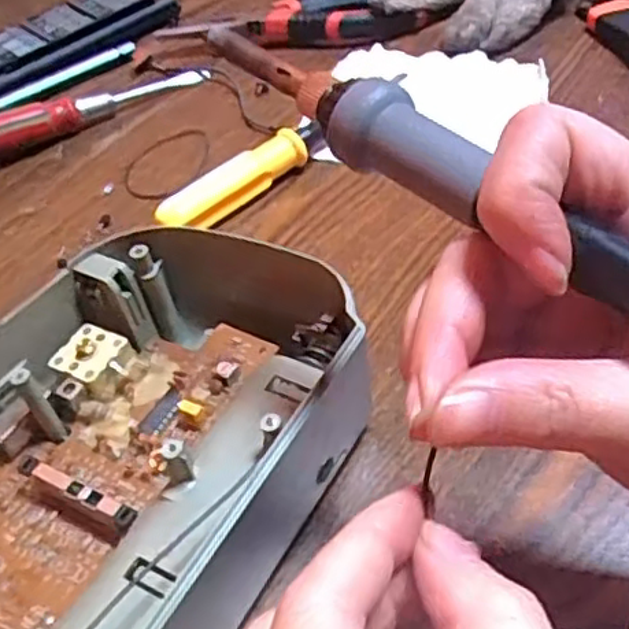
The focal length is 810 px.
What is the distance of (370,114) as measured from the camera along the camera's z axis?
0.624 ft

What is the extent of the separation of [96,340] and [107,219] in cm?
11.5

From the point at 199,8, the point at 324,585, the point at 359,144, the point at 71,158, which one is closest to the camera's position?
the point at 324,585

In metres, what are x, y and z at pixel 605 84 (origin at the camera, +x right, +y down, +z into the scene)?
(0.158, -0.125, 0.424)

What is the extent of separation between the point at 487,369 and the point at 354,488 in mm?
138

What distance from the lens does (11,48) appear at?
49.6cm

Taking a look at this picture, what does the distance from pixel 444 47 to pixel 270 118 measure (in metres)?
0.11

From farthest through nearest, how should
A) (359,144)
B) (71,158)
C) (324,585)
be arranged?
(71,158), (359,144), (324,585)

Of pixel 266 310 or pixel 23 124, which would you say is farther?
pixel 23 124

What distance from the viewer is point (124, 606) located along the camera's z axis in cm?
22.4

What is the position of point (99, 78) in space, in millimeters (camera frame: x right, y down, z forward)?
(-128, -141, 487)

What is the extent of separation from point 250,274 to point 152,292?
3.9 centimetres

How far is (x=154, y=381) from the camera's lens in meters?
0.29

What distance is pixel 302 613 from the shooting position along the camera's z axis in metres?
0.13

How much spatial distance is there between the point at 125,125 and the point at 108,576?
282mm

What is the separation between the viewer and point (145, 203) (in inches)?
15.85

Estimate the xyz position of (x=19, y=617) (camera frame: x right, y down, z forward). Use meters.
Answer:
(-0.084, 0.087, 0.245)

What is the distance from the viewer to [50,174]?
427 mm

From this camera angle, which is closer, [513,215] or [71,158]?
[513,215]

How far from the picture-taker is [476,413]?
0.492 feet

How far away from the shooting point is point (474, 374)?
15.6 centimetres

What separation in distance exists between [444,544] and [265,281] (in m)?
0.16
